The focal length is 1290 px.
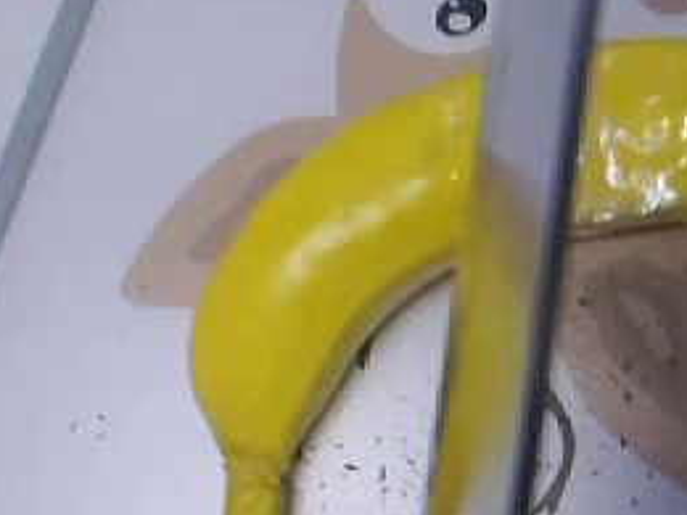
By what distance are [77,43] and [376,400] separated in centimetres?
10.6

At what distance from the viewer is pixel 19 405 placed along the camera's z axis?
0.281 m

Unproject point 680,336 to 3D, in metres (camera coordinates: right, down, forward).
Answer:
(0.067, 0.016, 0.255)

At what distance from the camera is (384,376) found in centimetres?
26.5

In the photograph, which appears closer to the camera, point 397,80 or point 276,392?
point 276,392

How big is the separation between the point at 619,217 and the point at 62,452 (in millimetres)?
127

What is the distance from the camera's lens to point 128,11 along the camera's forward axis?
294 mm

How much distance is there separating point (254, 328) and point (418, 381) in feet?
0.128

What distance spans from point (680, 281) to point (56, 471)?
136 mm

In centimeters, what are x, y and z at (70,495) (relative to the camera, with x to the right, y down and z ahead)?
(-5.8, 5.0, 27.4)

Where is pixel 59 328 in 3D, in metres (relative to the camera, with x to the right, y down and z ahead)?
(-0.061, 0.016, 0.282)

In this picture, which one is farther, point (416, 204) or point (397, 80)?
point (397, 80)

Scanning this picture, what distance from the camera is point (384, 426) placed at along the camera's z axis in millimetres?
263

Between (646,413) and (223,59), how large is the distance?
0.388 ft

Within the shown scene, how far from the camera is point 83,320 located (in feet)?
0.923

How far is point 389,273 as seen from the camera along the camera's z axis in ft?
0.799

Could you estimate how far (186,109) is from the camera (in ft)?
0.938

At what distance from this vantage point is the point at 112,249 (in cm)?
28.3

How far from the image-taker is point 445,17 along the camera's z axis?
0.914 ft

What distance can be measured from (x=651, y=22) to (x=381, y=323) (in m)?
0.085
